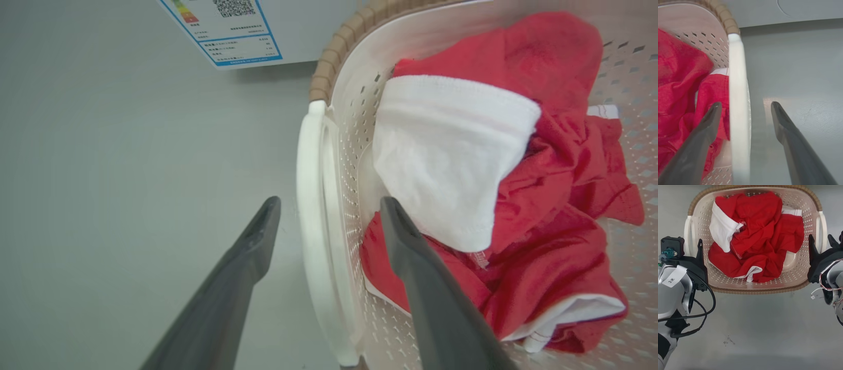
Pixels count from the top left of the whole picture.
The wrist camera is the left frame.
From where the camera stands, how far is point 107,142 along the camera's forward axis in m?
0.327

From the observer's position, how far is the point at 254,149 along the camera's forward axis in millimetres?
314

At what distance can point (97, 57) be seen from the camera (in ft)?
1.146

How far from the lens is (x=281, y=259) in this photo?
0.946 ft

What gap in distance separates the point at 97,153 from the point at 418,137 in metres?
0.407

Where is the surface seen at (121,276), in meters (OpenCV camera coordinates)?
(-0.252, 0.096, 0.296)

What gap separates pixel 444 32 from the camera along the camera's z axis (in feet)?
0.510

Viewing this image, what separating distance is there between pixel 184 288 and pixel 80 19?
0.447m

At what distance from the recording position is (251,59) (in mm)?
280

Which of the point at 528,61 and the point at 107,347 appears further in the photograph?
the point at 107,347

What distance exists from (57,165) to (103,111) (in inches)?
3.83

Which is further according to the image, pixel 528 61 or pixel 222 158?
pixel 222 158

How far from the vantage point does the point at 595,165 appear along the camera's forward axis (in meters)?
0.145

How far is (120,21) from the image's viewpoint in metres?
0.355

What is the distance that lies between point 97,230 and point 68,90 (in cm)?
21.8

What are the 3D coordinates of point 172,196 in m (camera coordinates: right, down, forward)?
(-0.195, -0.001, 0.310)

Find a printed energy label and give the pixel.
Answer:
[231, 26]
